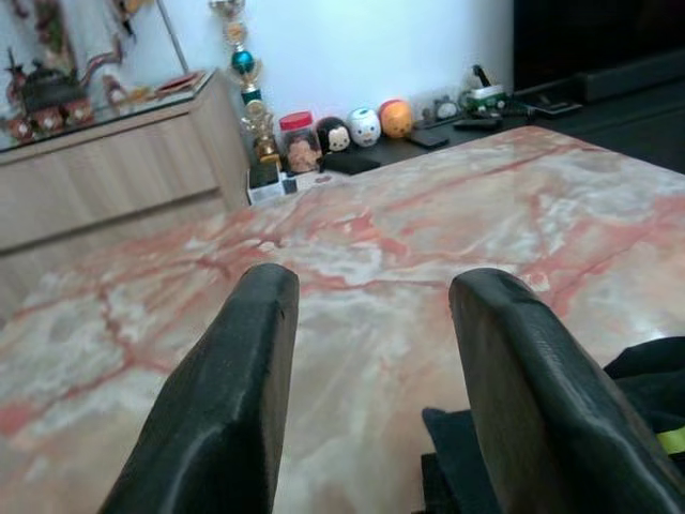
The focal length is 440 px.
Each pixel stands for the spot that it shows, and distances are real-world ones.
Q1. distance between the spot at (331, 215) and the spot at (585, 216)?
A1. 324 millimetres

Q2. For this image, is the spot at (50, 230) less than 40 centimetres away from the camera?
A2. no

